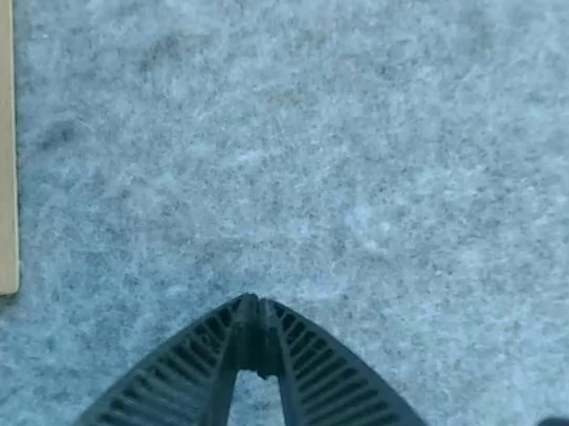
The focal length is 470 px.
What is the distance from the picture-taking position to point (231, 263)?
0.456 feet

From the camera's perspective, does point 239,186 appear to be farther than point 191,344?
Yes

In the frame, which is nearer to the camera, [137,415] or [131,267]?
[137,415]

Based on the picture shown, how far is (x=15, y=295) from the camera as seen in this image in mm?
146

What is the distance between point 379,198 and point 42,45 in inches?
4.78

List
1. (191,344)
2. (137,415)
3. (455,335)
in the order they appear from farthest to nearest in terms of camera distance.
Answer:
1. (455,335)
2. (191,344)
3. (137,415)

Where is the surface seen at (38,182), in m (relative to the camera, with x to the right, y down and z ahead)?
(-0.078, -0.010, 0.151)

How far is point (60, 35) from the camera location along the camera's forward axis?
0.518 feet

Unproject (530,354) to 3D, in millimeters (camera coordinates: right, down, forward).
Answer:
(65, 37, 124)

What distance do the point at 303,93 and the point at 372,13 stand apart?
0.032 m

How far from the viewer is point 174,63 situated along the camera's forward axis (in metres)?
0.150

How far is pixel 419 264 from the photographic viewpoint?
0.132m

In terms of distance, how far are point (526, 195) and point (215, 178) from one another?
0.291 feet

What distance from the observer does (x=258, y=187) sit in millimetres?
141

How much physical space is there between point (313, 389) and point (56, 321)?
0.296 feet

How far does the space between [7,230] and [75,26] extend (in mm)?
70

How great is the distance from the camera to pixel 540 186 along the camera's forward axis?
0.426 feet

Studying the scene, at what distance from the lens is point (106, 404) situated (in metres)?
0.087

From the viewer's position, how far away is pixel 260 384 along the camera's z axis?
0.132 m

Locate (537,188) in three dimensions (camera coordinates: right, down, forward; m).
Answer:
(0.069, -0.007, 0.130)

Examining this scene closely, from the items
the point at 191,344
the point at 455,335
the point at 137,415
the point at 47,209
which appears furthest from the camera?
the point at 47,209

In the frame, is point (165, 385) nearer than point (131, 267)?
Yes

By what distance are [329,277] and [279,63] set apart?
0.220 ft
